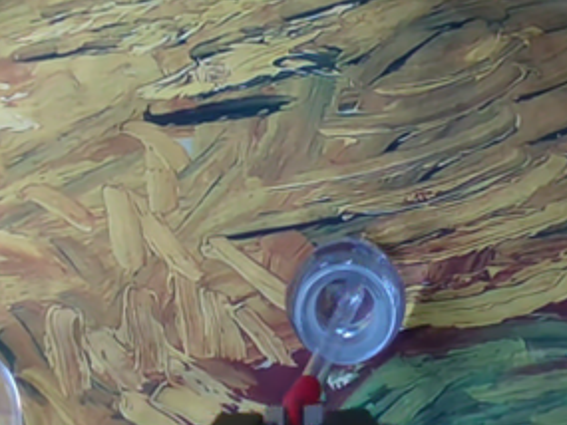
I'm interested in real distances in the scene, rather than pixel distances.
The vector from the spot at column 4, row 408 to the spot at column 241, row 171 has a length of 14.8 cm.
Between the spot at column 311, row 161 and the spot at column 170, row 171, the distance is 6.2 cm.
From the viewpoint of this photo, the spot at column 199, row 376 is 39.7 cm away.
